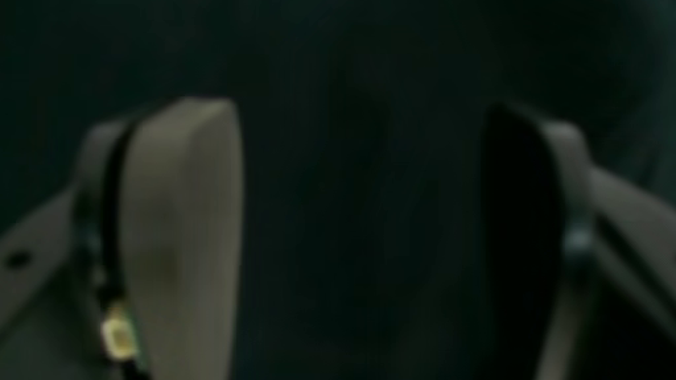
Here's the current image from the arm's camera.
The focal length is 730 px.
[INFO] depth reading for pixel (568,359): 3.5 inches
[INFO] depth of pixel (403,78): 8.2 inches
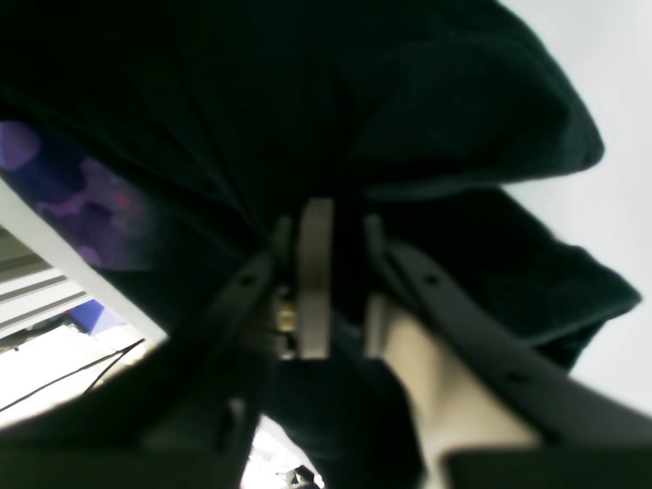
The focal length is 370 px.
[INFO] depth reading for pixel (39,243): 8.8 inches
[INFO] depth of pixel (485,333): 2.6 inches
